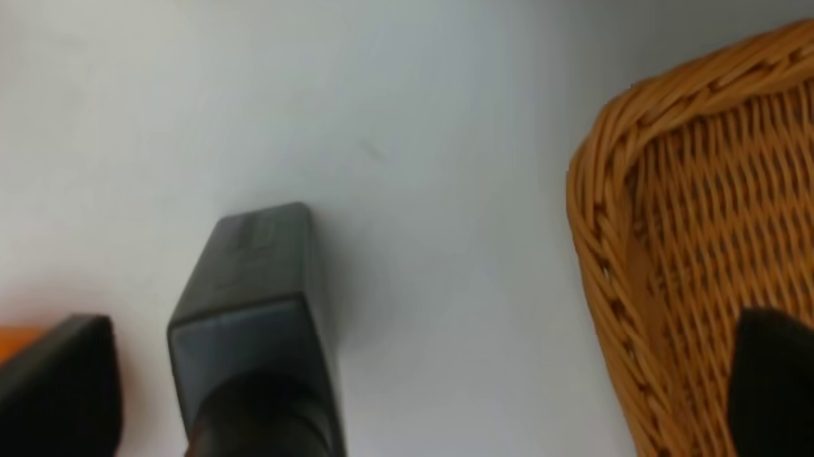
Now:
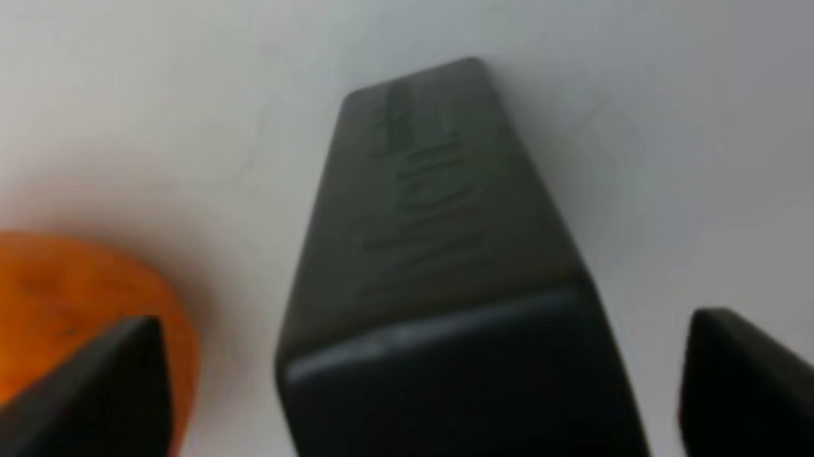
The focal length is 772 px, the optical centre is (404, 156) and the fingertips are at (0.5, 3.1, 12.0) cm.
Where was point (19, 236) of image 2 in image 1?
[5, 328]
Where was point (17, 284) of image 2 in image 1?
[7, 348]
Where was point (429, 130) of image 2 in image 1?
[261, 239]
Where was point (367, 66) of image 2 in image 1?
[231, 204]
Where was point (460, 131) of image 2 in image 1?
[277, 239]
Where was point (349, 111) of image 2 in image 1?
[217, 230]
